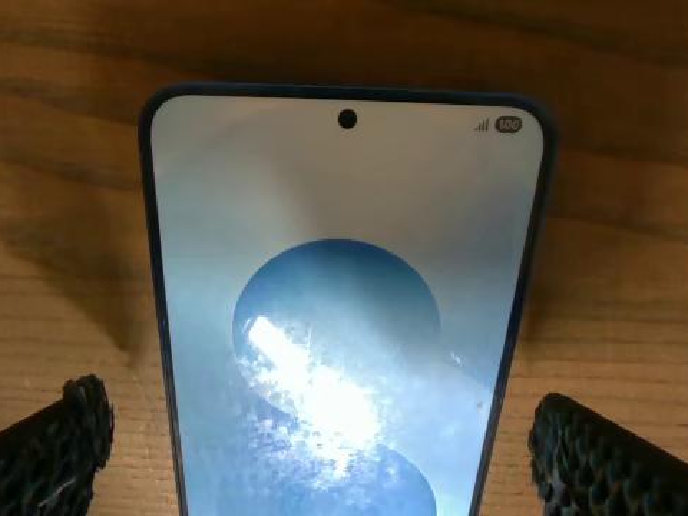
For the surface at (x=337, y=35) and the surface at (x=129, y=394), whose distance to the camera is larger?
The surface at (x=129, y=394), by depth.
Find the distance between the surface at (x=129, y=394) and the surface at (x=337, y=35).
The distance is about 9.4 cm.
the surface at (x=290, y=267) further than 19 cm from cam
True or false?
False
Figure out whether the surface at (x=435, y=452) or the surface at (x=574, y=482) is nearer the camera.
The surface at (x=574, y=482) is closest.
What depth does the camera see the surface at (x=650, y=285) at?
10.6 cm or so.
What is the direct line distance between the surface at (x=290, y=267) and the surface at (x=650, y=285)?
They're about 8.0 cm apart.
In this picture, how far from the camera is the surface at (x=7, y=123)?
The surface at (x=7, y=123) sits about 8.7 cm away.
